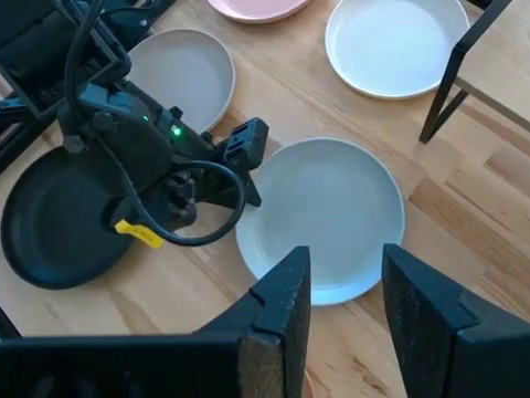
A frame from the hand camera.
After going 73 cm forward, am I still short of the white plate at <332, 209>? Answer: No.
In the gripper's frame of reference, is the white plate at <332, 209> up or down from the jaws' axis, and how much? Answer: Down by 11.0 cm.
